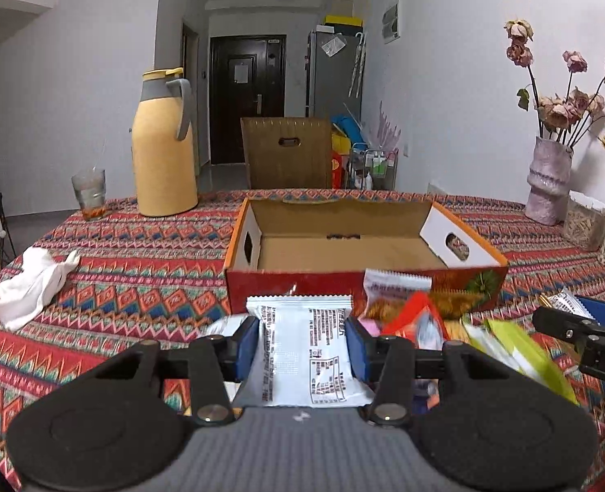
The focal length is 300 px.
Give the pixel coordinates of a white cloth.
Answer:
(31, 287)

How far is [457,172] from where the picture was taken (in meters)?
1.349

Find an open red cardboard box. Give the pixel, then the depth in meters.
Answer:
(348,246), 0.496 meters

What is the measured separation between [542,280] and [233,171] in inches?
168.84

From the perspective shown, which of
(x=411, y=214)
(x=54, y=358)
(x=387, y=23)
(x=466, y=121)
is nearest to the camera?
(x=54, y=358)

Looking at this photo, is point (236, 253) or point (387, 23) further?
point (387, 23)

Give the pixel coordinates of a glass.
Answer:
(90, 193)

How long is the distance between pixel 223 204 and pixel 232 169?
392.2 cm

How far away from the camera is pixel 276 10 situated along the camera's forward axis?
12.025ft

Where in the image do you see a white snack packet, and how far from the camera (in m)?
(308, 356), 0.135 m

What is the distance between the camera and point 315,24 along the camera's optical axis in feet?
12.547

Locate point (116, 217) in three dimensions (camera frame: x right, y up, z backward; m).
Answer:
(-0.418, 0.066, -0.594)

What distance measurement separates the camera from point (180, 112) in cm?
53.4

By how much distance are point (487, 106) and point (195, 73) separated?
3794 mm

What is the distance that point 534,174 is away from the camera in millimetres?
664

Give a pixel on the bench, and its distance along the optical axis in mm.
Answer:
[145,271], 401 mm

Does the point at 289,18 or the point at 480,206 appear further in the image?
the point at 289,18

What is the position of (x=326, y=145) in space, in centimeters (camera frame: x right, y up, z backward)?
(10.2, 43.7, -127.6)

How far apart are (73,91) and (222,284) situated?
3.134m

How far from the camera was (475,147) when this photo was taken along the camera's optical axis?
3.864ft

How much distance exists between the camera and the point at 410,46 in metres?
1.664

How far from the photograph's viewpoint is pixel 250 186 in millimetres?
1210

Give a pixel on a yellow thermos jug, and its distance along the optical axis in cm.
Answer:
(163, 148), 54.3 cm
